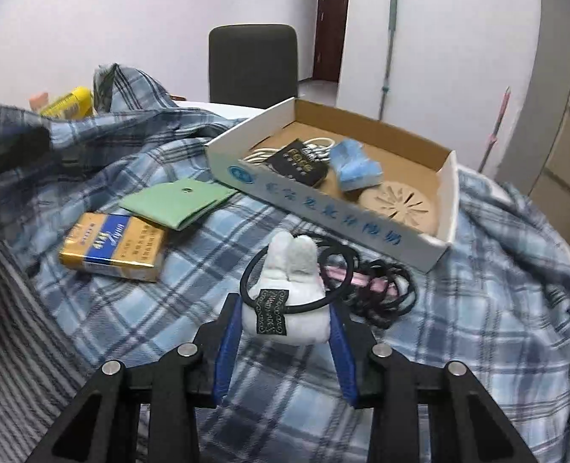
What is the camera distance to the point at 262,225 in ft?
0.756

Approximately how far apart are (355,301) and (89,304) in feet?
0.630

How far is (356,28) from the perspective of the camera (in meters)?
0.966

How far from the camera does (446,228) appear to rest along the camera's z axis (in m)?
0.195

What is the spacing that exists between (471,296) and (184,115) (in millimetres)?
375

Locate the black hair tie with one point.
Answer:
(256,273)

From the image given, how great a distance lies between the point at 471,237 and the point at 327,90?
12.699 feet

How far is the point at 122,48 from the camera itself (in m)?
1.113

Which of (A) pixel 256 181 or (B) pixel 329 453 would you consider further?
(A) pixel 256 181

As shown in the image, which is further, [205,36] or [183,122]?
[205,36]

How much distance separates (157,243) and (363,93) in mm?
1332

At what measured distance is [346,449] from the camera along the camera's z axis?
10.5cm

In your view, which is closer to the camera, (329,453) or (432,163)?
(329,453)

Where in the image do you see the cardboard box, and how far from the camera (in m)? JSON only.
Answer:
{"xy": [445, 188], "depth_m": 0.253}

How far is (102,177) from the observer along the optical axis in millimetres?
225

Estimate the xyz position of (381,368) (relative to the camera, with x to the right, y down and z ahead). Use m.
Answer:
(0.029, 0.041, 0.067)

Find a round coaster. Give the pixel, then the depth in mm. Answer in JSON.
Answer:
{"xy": [400, 207], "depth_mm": 241}

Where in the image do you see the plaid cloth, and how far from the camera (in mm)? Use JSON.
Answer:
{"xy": [473, 311], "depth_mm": 168}

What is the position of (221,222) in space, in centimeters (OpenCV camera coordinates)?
(-5.6, -0.8, 22.6)

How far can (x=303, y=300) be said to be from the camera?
10.8 cm

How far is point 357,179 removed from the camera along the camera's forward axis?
23.7 centimetres

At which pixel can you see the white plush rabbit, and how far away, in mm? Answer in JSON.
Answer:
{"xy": [288, 294], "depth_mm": 110}

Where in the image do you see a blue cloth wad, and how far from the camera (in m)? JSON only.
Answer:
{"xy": [356, 166], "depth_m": 0.242}
